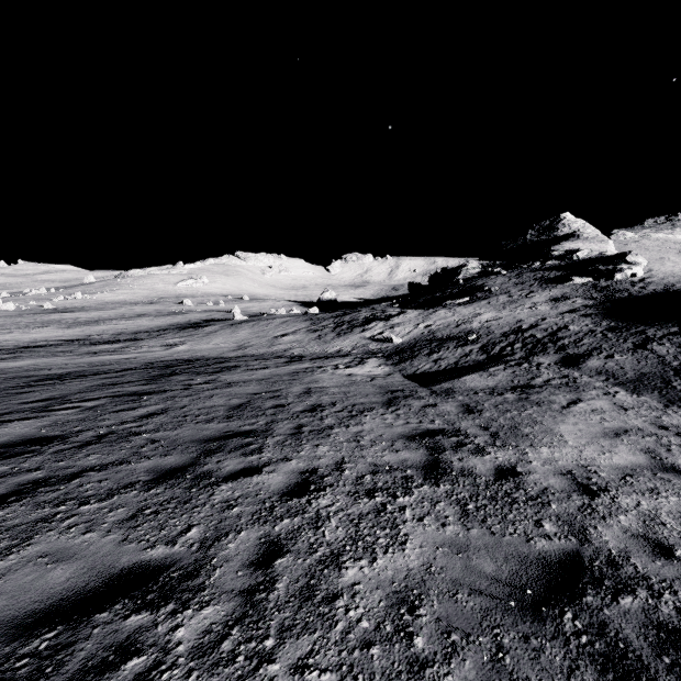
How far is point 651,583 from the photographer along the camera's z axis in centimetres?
322

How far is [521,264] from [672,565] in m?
53.9

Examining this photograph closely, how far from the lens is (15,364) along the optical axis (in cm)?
1988

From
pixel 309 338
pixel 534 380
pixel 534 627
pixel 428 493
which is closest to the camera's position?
pixel 534 627

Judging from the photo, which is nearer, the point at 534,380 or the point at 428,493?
the point at 428,493

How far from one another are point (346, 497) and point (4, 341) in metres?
38.8

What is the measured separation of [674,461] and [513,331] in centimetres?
1511

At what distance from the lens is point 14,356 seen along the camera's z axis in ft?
74.7

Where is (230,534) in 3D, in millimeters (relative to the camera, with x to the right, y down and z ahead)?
(-1235, 2171, 3910)

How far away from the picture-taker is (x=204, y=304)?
3027 inches

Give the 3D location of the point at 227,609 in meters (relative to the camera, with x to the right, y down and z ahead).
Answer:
(-0.94, 2.24, 2.91)

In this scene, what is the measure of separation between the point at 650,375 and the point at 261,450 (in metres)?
13.4

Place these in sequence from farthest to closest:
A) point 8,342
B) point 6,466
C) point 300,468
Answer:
point 8,342, point 6,466, point 300,468

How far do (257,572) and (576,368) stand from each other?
47.5 ft

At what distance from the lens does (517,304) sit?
29.1m

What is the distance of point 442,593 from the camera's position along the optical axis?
10.2ft

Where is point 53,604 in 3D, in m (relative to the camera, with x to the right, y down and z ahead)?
(-2.46, 2.26, 2.98)

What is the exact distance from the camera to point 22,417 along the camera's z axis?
876 centimetres

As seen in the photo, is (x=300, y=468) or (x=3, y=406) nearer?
(x=300, y=468)

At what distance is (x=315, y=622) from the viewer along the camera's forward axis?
279 centimetres

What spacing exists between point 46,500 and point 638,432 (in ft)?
35.7

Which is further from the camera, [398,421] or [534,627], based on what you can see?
[398,421]

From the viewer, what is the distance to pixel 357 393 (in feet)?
36.4
